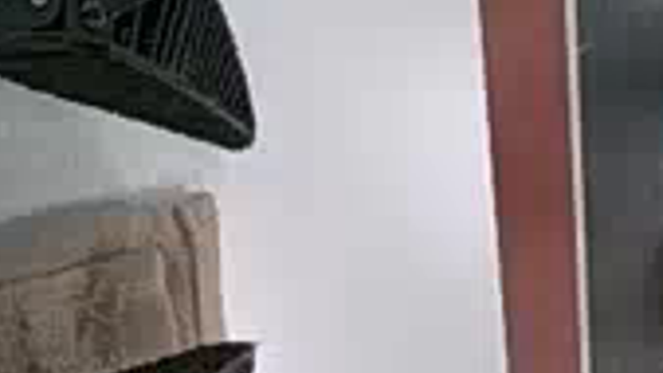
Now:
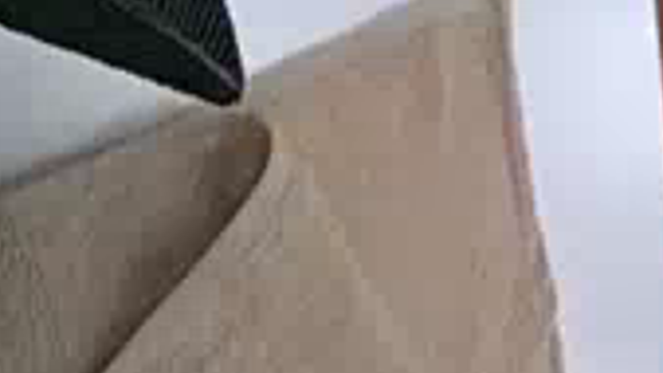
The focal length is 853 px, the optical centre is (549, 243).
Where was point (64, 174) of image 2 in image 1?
out of view
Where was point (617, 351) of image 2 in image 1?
out of view
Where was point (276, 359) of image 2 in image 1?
out of view
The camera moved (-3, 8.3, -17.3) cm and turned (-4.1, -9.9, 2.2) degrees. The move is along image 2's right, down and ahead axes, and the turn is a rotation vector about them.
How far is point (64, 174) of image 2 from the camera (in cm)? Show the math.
Same point in image 1: out of view, so can't triangulate
Depth by eye ≈ 21.5 cm
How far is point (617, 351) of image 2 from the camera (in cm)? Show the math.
Same point in image 1: out of view, so can't triangulate
Depth by eye ≈ 54.9 cm
